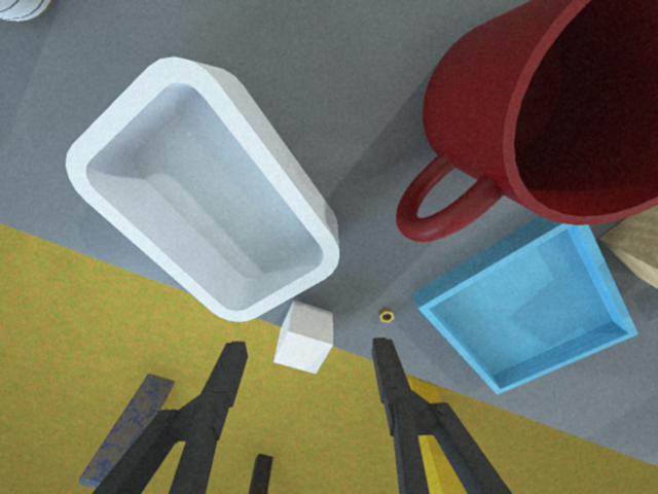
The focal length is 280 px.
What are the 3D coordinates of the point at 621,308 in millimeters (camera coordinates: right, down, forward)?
(190, 40, 180)

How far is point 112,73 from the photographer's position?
0.436 feet

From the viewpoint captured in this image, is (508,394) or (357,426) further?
(357,426)

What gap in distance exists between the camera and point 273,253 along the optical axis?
17.6 cm

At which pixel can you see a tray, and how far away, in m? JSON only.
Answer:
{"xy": [207, 189], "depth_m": 0.157}

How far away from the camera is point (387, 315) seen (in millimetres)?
204

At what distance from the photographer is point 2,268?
128.0cm

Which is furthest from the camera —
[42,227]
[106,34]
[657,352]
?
[657,352]

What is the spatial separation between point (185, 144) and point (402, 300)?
16.5cm

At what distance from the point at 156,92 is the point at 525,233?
198 mm

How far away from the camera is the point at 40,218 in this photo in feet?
0.554

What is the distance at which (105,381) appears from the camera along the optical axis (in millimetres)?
1661

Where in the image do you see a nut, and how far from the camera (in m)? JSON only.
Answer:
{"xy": [384, 312], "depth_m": 0.196}

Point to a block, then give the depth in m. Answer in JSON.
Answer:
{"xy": [304, 338], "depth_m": 0.174}

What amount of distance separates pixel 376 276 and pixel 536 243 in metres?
0.093

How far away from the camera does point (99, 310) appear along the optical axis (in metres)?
1.398

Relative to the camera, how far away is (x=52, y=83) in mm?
135

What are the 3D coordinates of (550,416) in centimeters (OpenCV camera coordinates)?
(21.0, 16.0, 26.3)

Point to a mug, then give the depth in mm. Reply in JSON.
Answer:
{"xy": [560, 121], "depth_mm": 131}

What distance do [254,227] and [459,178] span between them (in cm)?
12.2

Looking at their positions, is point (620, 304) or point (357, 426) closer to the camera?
point (620, 304)
